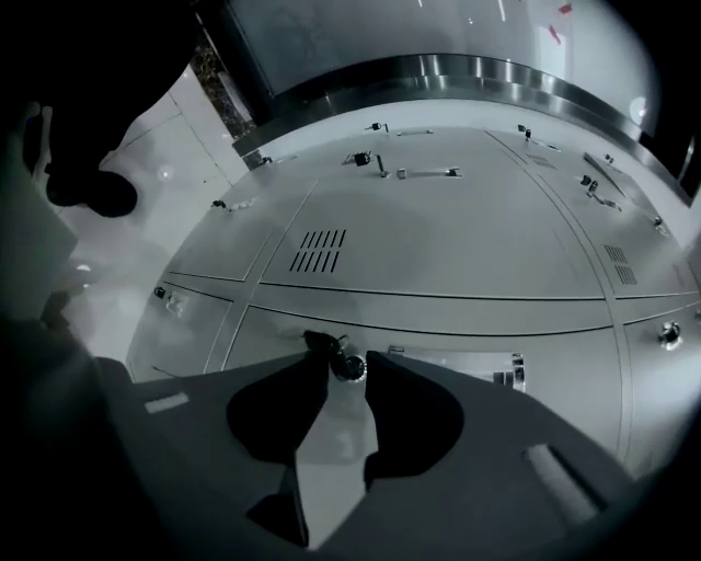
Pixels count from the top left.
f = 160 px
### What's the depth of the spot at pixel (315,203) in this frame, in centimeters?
Roughly 27.3 cm.

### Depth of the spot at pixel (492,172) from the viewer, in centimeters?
It's roughly 21.1 cm from the lens.

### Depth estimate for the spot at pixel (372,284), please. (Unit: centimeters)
Looks like 16.1 cm.

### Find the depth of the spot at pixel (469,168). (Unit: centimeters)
23.1 cm.

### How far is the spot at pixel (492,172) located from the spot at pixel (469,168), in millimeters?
About 43 mm apart.

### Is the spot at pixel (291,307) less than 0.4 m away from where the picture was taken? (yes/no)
Yes

